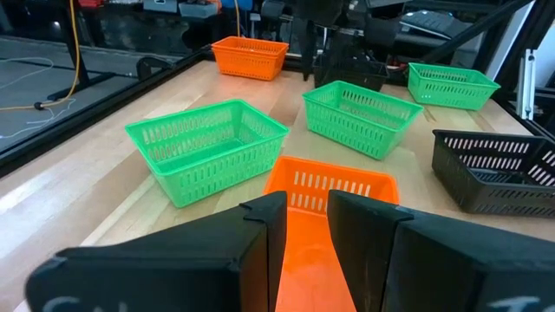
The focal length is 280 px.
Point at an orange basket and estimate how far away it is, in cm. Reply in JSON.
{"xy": [249, 57], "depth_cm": 63.6}
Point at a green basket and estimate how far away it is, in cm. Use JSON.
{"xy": [209, 146], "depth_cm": 39.6}
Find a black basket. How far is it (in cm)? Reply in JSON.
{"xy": [494, 168], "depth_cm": 39.8}
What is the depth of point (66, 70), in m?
2.862
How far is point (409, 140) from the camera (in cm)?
46.3
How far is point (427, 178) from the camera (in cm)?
37.6
